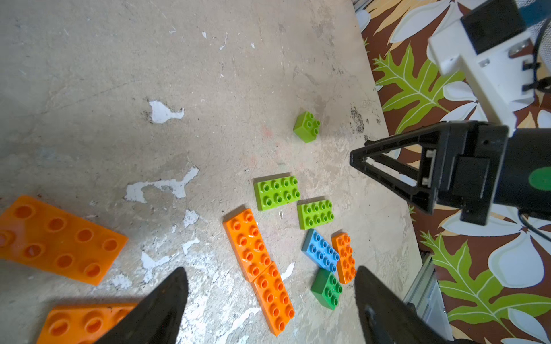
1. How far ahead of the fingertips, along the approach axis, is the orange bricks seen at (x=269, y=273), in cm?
7.8 cm.
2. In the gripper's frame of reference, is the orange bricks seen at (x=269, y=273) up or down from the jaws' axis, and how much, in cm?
Down: 10.3 cm.
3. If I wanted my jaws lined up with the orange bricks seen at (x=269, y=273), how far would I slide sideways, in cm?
Left: 0.3 cm.
